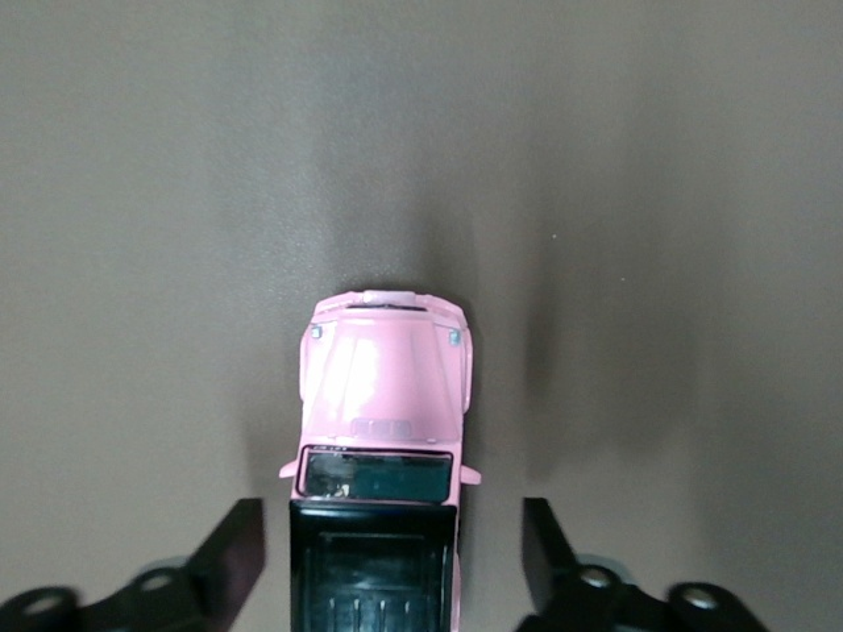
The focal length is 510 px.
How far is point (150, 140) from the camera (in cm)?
14.8
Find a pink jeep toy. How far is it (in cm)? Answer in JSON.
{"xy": [378, 473], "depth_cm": 13.0}
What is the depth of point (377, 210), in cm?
15.1
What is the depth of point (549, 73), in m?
0.14
